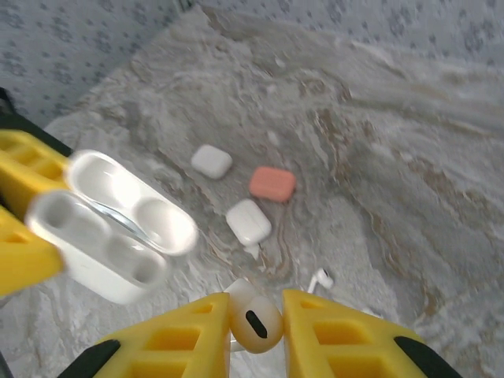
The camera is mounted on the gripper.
Operator: will need to grip the white rounded charging case at x=111, y=226, how wide is it
a) 1.1 in b) 2.2 in
Robot: b
Operator: Straight-line distance, the white rounded charging case at x=111, y=226 to the white earbud at x=256, y=320?
a) 6.3 in b) 3.0 in
Robot: b
Operator: Which is the closer of the two, the white earbud at x=256, y=320 or the white rounded charging case at x=111, y=226?
a) the white rounded charging case b) the white earbud
Robot: b
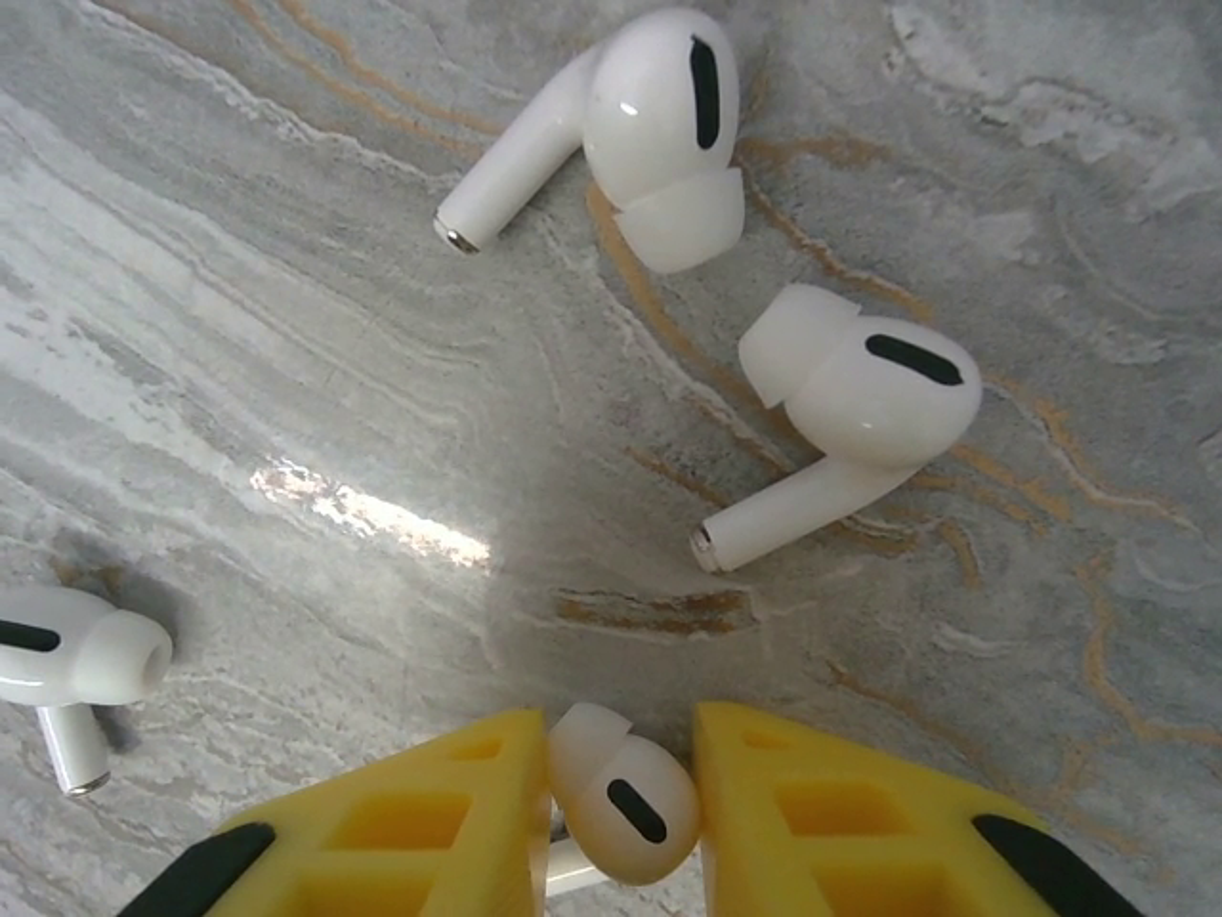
Operator: will need to grip the white earbud at x=631, y=801, how wide is it
Robot: 0.6 in.
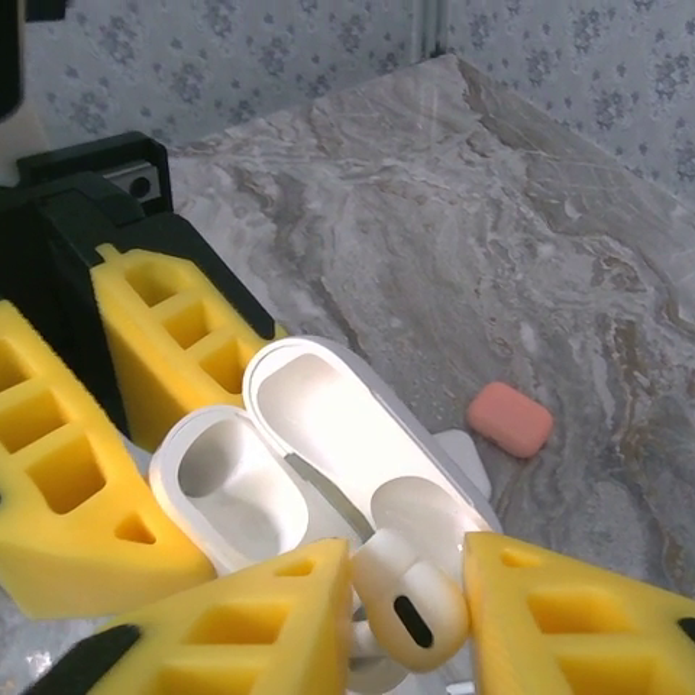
Operator: will need to grip the earbud, how wide is it
Robot: 0.6 in.
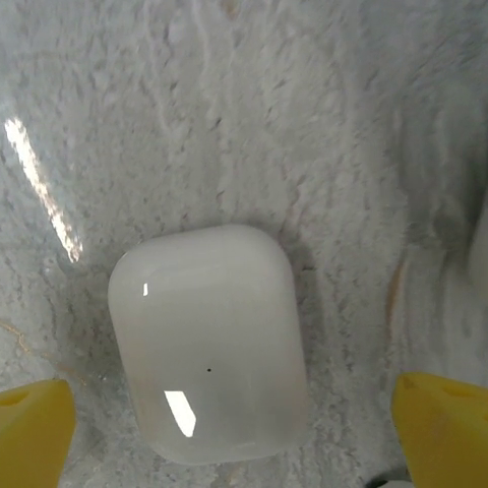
Operator: will need to grip the white charging case at x=202, y=304, how wide is it
a) 0.5 in b) 1.7 in c) 1.0 in
Robot: b
